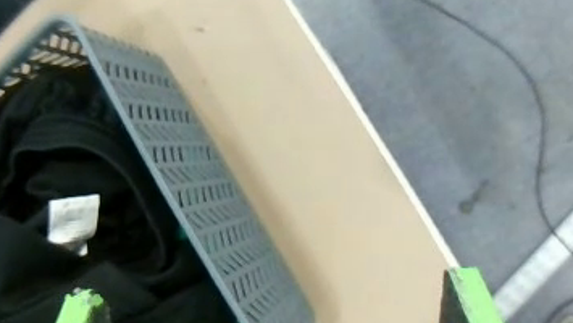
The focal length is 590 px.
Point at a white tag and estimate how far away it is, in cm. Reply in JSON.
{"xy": [71, 215], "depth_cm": 36.5}
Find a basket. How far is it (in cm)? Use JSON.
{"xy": [244, 264], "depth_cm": 39.4}
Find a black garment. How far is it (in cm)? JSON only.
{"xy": [54, 141], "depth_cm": 35.9}
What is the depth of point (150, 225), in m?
0.370
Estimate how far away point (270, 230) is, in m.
0.472
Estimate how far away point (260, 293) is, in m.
0.390
